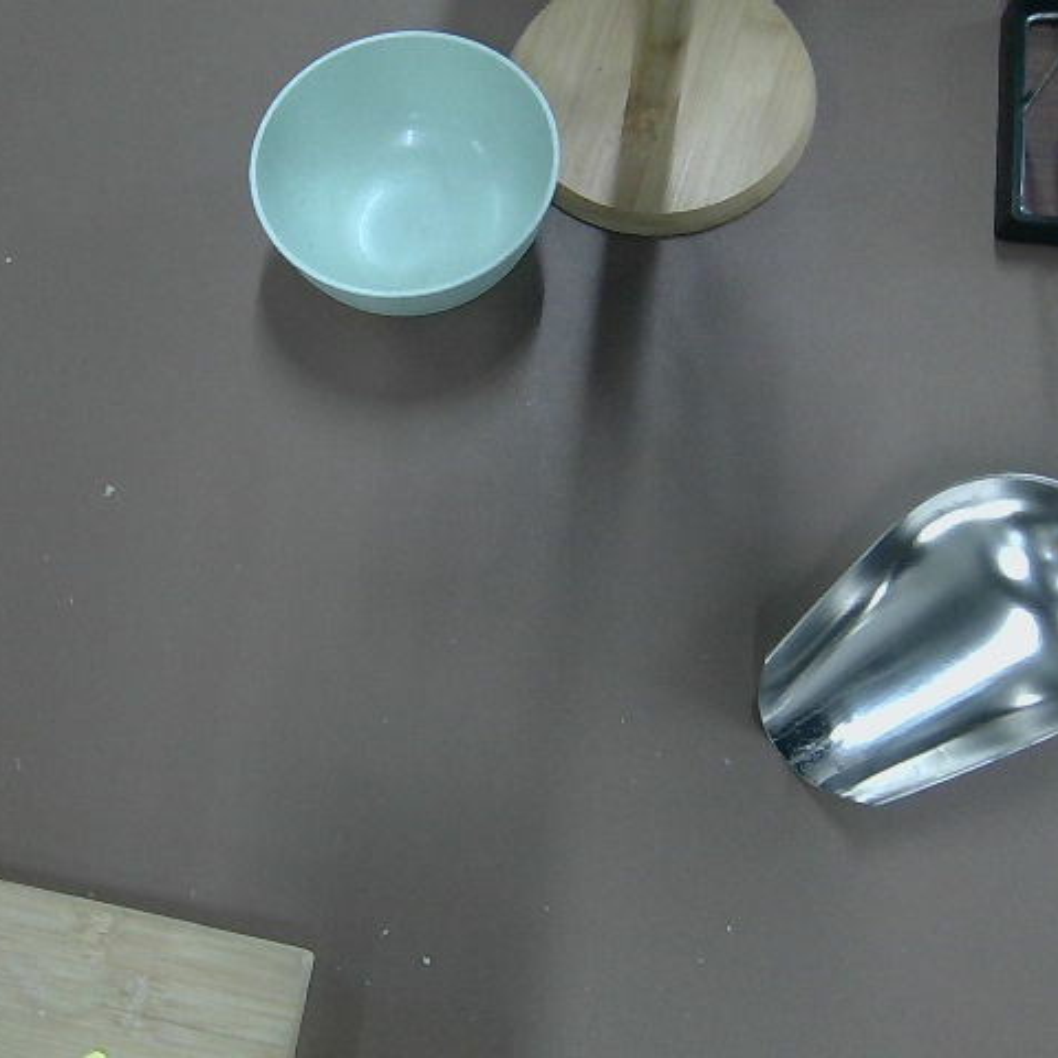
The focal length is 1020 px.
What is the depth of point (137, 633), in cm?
44.7
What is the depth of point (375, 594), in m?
0.44
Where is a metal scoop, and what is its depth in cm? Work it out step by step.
Pixel: (988, 627)
Edges: (915, 508), (1018, 749)
Span in the image = sqrt((1018 - 915)**2 + (749 - 508)**2) = 262 px
Real span ~ 9.6 cm
Depth = focal length * real span / span in the image = 1020 * 9.6 / 262 = 37.4 cm
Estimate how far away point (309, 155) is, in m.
0.47
